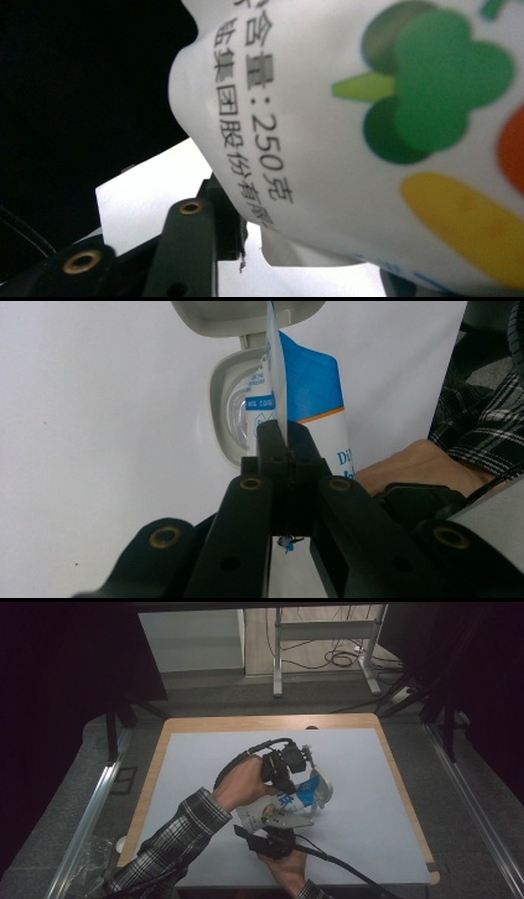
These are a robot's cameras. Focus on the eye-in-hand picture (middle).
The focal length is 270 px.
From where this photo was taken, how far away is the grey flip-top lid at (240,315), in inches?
5.8

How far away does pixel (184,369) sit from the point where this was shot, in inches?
10.3

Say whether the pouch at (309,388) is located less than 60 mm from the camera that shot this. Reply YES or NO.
NO.

